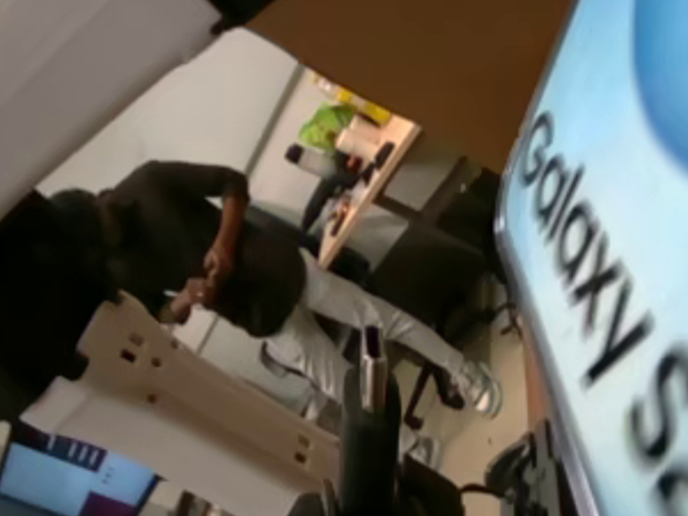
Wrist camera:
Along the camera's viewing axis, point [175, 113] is 2.47 metres out.
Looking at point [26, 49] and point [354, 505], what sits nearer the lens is point [354, 505].
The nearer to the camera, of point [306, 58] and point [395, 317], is point [306, 58].
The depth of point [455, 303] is 2.49 metres.
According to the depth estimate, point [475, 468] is 2.12 metres from the camera.
